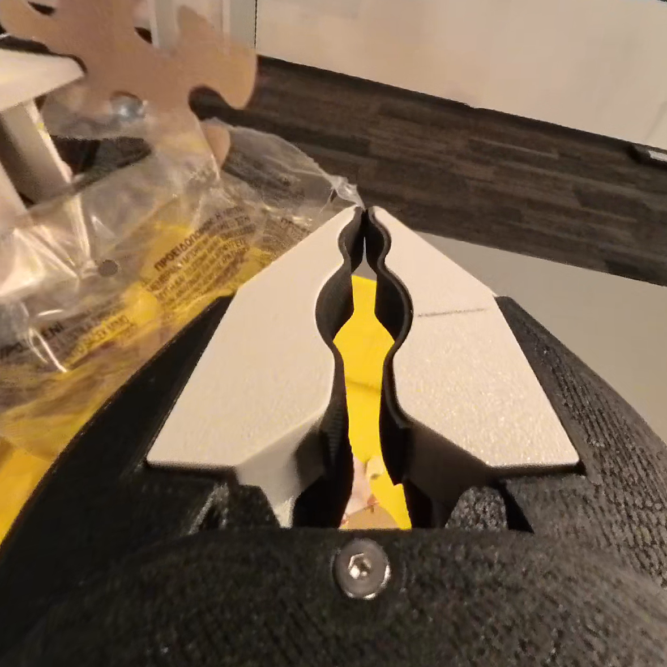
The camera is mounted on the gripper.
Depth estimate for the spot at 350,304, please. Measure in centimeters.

11.0 cm.

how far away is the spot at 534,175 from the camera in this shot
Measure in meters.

2.045 m.

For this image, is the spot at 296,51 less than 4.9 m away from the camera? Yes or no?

Yes.

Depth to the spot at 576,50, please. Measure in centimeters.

207.5 cm.

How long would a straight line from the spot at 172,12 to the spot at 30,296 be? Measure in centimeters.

261.6 cm.

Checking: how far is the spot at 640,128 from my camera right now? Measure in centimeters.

230.6 cm.

